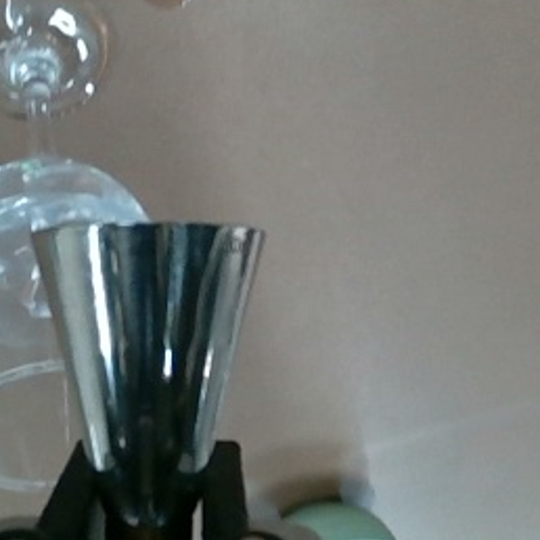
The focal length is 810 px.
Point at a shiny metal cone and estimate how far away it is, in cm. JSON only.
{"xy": [149, 294], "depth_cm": 12.7}
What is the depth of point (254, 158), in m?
0.432
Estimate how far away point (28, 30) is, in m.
0.353
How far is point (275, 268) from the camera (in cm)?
49.8
